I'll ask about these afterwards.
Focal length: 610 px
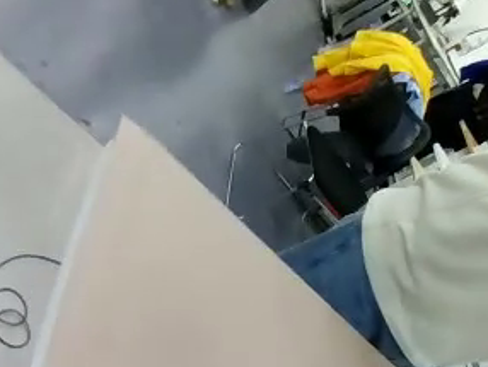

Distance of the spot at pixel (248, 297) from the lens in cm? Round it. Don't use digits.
Sixty-two centimetres.
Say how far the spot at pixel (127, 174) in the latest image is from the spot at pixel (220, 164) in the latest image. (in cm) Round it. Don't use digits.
Two hundred six centimetres.
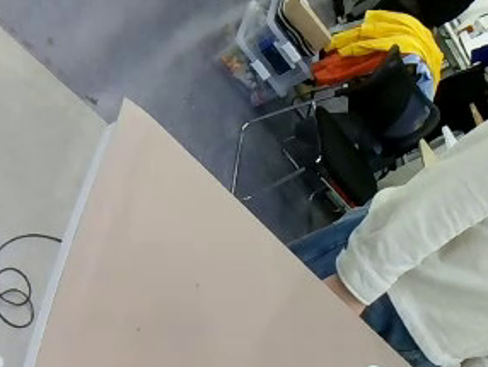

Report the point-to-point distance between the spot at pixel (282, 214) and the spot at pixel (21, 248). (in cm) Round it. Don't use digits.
One hundred forty-two centimetres.
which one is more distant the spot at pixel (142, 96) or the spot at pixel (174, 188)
The spot at pixel (142, 96).
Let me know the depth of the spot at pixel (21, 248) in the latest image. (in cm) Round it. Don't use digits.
One hundred fifty centimetres.
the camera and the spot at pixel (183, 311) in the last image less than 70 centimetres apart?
Yes.
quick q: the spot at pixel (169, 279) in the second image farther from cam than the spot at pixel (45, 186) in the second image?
No.
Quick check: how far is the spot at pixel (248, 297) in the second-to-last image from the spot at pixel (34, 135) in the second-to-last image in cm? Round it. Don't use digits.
One hundred thirty-five centimetres.
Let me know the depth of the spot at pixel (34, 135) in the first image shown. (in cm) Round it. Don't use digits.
One hundred seventy-eight centimetres.
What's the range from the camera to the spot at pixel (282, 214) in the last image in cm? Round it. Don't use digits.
Two hundred seventy-one centimetres.
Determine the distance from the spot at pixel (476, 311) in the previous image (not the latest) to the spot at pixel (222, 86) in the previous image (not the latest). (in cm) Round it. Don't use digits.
Two hundred thirty-four centimetres.
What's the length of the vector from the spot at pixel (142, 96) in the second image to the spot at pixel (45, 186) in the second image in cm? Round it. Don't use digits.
Seventy-one centimetres.
